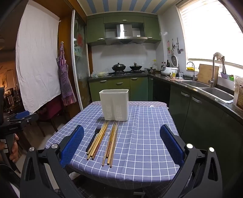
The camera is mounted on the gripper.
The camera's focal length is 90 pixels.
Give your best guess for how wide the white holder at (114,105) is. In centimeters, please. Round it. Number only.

14

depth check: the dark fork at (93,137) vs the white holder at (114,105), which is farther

white holder

